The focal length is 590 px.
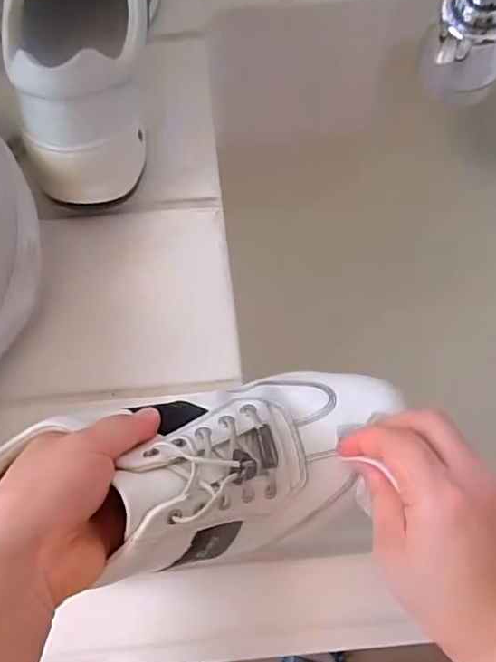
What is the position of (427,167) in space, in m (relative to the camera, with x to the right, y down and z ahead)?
(0.193, -0.168, 0.705)

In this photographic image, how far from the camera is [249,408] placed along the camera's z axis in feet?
1.074

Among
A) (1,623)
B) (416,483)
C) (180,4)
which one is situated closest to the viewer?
(1,623)

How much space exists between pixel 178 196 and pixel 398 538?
0.287 metres

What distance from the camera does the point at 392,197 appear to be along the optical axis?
709 millimetres

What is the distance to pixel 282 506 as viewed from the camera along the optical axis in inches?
12.51

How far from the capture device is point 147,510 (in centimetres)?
27.2

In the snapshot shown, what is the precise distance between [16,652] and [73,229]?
283 millimetres

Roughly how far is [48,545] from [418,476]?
0.174 meters

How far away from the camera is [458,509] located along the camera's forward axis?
0.261 m

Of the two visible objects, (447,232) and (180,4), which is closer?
(180,4)

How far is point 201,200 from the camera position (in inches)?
17.78

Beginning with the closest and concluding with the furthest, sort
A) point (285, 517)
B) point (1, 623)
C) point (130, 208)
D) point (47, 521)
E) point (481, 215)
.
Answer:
point (1, 623) < point (47, 521) < point (285, 517) < point (130, 208) < point (481, 215)

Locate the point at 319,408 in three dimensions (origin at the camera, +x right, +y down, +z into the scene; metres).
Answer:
(0.041, 0.046, 0.340)

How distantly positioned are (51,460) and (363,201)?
0.530 meters

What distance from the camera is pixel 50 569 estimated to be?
24.6cm

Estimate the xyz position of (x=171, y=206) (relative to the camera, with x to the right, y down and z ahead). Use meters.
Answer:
(-0.056, -0.085, 0.449)

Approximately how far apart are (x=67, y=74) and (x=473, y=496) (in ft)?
1.012

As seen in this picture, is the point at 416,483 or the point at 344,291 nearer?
the point at 416,483

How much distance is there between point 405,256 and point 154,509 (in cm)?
51.4

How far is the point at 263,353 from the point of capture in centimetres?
65.3

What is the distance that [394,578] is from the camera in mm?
283

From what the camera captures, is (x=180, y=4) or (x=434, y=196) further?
(x=434, y=196)
